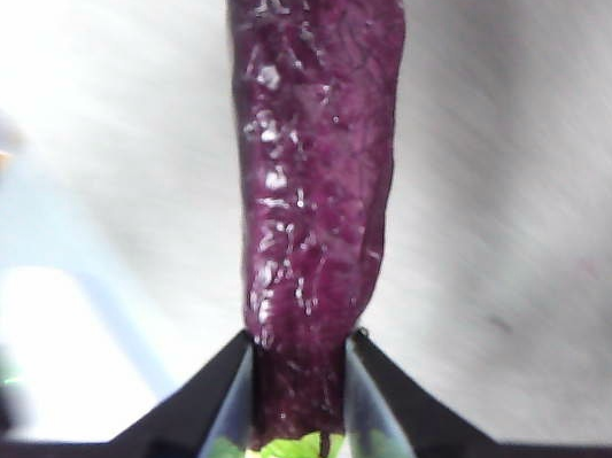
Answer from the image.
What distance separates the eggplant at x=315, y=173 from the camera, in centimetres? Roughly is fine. I'd say 11 centimetres.
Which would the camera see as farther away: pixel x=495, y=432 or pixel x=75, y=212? Pixel x=75, y=212, by depth.
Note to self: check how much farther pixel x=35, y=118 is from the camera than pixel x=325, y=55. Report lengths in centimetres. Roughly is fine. Estimated 17 centimetres.
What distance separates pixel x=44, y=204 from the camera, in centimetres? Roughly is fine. Its depth is about 27 centimetres.
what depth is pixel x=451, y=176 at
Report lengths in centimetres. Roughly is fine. Depth: 18 centimetres.
